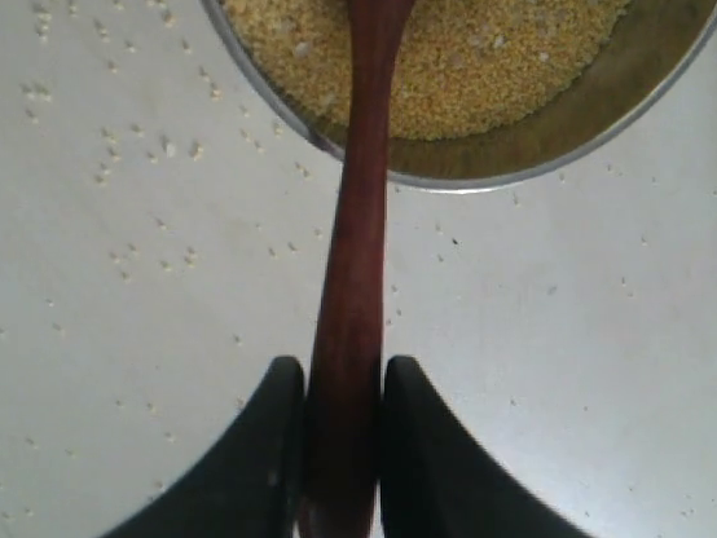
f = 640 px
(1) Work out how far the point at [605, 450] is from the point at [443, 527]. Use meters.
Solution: 0.304
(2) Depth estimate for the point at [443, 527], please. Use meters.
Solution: 0.069
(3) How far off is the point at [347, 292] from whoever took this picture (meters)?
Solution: 0.107
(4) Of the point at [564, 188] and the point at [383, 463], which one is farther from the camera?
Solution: point at [564, 188]
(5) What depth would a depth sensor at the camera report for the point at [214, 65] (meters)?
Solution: 0.190
